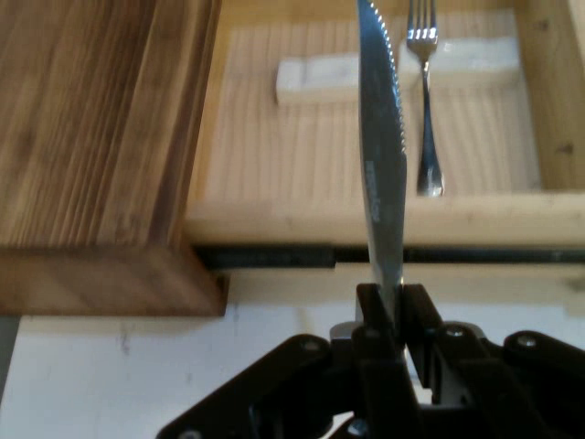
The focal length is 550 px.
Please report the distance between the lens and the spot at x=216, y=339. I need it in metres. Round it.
0.45 metres.
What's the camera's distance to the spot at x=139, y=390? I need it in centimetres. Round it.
44 centimetres.
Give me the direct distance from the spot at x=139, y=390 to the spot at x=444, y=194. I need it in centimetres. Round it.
29 centimetres.
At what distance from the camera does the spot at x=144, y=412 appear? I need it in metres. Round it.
0.43 metres.
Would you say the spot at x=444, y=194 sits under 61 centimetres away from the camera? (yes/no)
Yes.
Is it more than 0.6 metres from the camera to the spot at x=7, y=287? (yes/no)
No.
